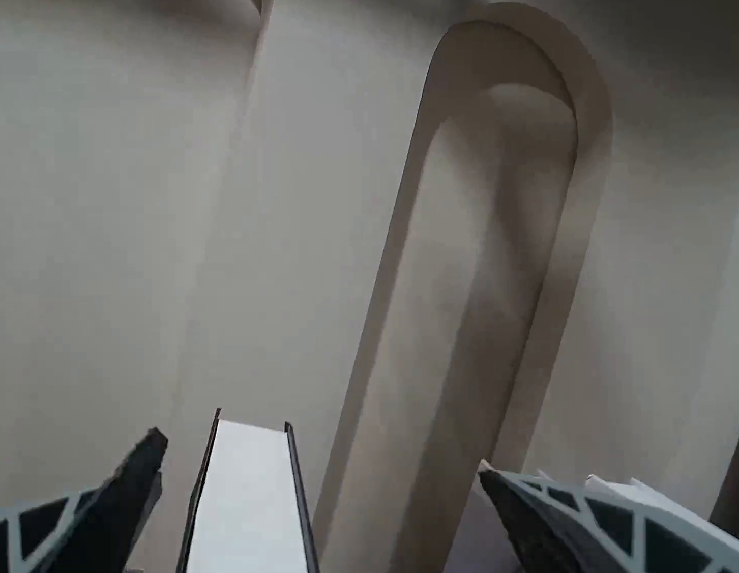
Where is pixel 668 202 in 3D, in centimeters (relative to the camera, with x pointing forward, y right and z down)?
(196.4, 119.8, -34.9)

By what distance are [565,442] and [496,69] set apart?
1424mm

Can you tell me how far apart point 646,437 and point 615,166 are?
1.147 metres

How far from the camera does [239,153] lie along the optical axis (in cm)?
134.1

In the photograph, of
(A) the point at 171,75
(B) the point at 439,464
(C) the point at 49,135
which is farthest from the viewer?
(B) the point at 439,464

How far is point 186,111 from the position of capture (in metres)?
1.453

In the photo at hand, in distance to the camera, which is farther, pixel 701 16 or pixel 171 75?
pixel 701 16

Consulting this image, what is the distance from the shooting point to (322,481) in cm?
151.8

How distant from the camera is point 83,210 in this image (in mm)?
1371

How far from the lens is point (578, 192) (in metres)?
1.939

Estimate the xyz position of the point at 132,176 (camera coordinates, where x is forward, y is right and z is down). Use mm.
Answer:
(1413, -692, -333)

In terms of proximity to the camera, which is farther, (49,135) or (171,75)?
(171,75)

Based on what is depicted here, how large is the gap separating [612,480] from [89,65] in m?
2.436

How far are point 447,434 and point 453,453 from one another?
89 millimetres

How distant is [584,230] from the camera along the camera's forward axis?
1.855 metres

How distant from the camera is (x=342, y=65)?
4.668ft

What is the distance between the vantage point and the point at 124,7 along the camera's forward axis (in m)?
1.358

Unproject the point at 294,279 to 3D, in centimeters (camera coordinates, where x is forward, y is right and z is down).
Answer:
(142.8, -21.6, -2.6)

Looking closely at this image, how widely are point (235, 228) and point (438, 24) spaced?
875 mm

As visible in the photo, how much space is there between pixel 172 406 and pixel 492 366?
121.3 centimetres

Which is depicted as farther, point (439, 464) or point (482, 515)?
point (439, 464)

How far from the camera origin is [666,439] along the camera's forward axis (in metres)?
2.109

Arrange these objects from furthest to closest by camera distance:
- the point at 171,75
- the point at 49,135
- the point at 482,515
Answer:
the point at 171,75 → the point at 49,135 → the point at 482,515
